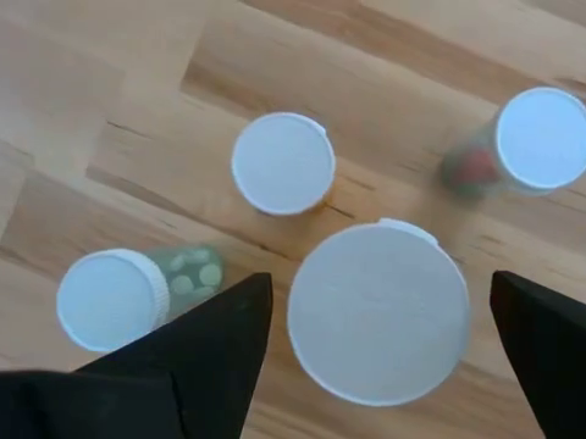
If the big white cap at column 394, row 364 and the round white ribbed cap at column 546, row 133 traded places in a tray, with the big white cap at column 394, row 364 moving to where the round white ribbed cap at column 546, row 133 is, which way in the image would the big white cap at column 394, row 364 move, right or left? right
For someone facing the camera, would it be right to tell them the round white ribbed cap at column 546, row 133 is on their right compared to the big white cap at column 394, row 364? no
